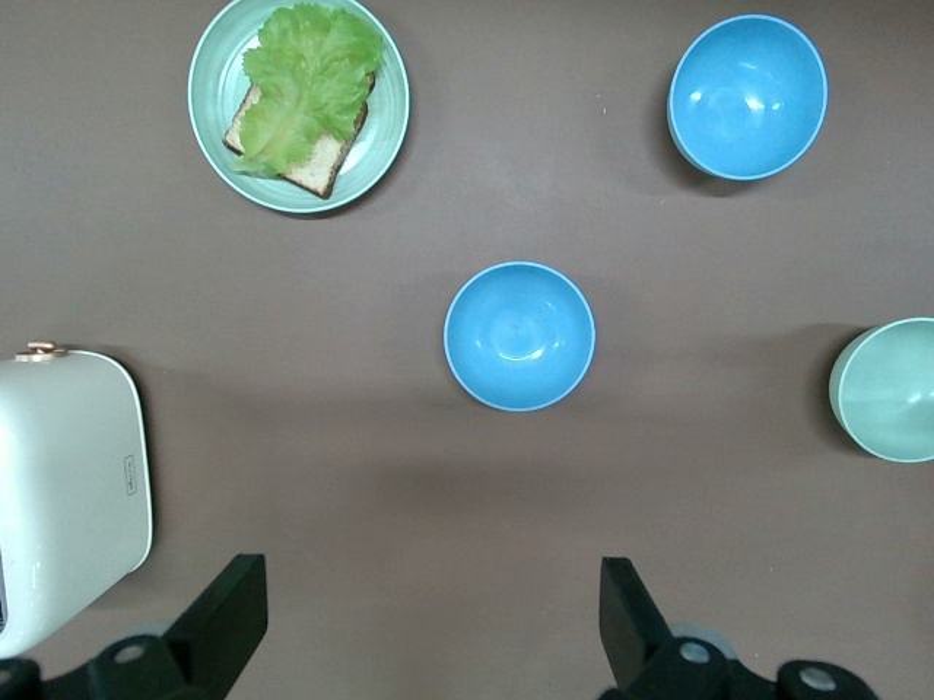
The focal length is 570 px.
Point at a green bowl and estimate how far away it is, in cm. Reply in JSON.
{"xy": [889, 391], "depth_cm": 54.6}
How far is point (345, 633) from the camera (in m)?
0.594
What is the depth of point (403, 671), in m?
0.599
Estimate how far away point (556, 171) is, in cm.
53.0
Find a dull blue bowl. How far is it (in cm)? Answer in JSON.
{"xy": [521, 336], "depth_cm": 53.6}
